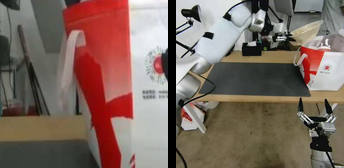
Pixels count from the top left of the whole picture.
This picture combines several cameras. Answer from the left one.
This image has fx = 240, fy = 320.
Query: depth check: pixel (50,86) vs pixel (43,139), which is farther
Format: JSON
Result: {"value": "pixel (50,86)"}
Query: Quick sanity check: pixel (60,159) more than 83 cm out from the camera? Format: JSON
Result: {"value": false}
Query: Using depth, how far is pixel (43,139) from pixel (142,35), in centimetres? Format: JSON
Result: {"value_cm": 42.4}
